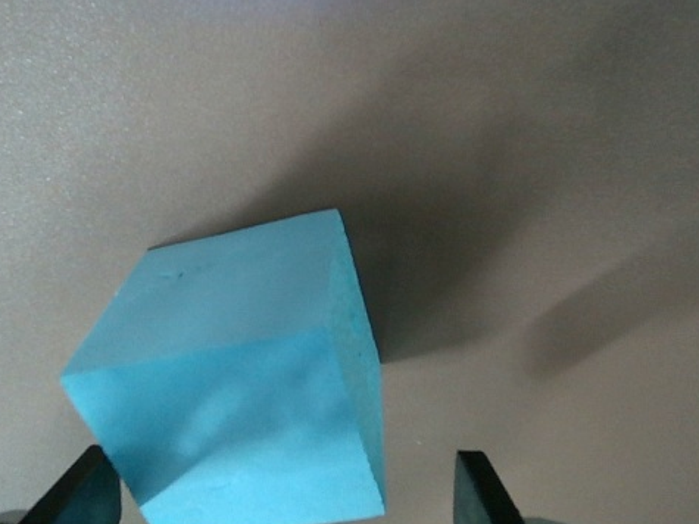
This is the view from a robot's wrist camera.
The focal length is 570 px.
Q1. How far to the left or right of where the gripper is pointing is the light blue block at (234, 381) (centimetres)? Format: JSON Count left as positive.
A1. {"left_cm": 0.8}

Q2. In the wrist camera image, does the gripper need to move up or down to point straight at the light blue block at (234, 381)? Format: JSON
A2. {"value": "up"}

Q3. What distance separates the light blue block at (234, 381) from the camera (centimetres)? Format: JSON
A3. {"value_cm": 12.0}

